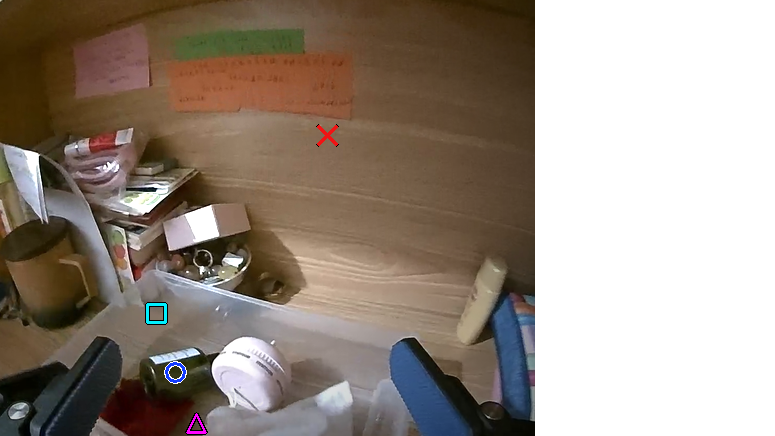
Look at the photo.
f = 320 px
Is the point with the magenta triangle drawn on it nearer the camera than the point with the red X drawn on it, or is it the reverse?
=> the point with the magenta triangle drawn on it
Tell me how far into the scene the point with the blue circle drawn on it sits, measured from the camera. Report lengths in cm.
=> 22.9 cm
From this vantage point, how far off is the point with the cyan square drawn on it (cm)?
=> 31.4 cm
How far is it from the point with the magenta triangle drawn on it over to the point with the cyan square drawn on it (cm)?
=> 12.6 cm
